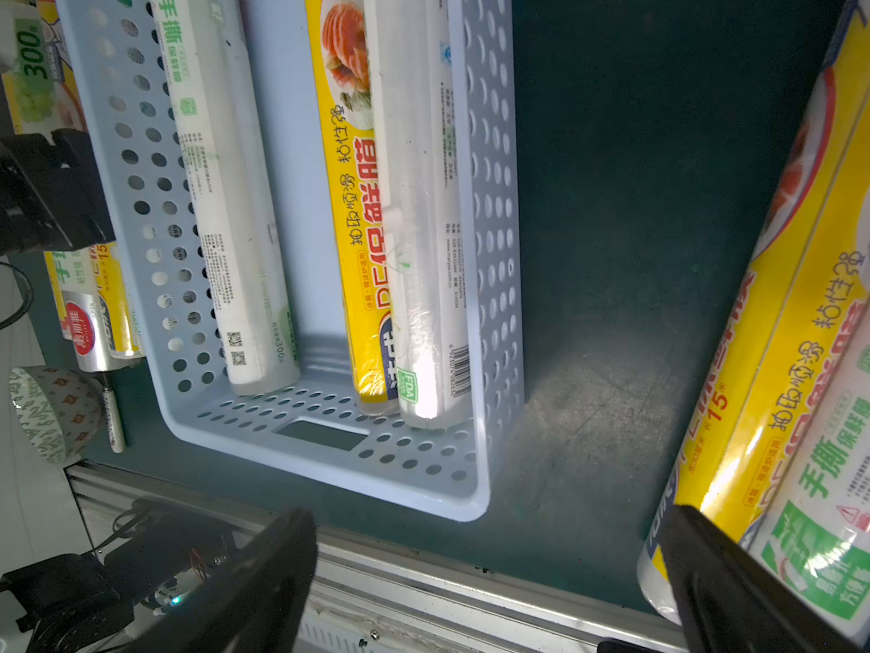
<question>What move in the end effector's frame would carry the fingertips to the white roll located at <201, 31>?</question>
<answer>left by 174mm, up by 137mm, forward by 211mm</answer>
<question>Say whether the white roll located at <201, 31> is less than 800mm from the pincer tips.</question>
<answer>yes</answer>
